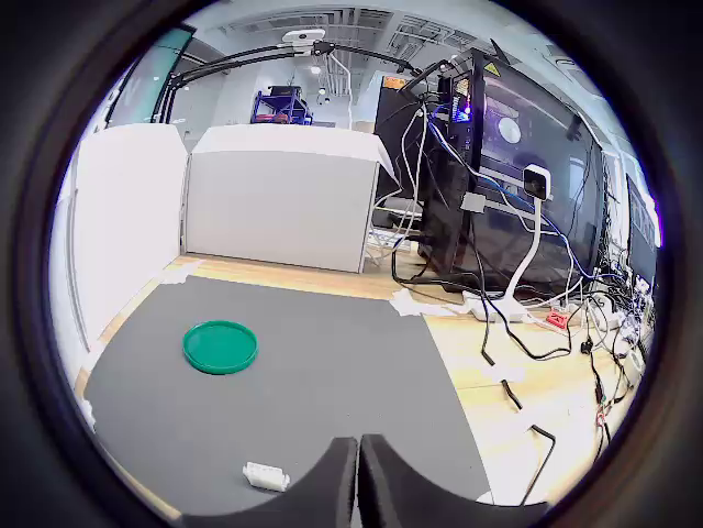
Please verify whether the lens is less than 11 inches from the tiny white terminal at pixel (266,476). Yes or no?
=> yes
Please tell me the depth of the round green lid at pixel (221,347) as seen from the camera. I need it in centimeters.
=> The round green lid at pixel (221,347) sits about 27.8 centimeters away.
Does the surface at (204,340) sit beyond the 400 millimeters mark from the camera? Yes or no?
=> no
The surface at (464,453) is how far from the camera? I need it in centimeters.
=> It's 18.8 centimeters away.
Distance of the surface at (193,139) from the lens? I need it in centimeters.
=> The camera is 339.4 centimeters from the surface at (193,139).
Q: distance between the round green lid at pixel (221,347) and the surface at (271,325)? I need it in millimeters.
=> 77 millimeters
